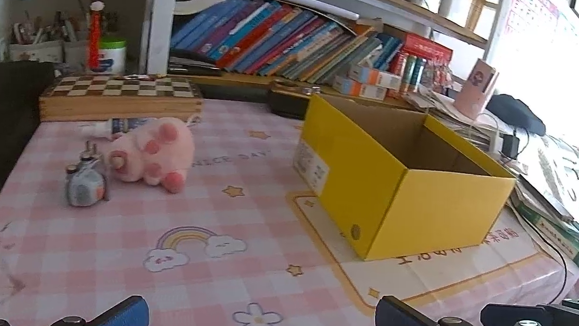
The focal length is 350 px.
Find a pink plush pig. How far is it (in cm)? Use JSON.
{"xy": [156, 153], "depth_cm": 38.5}
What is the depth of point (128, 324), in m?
0.113
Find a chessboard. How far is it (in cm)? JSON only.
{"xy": [75, 98], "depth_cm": 50.1}
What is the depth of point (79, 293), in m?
0.263
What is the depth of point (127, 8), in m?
0.766
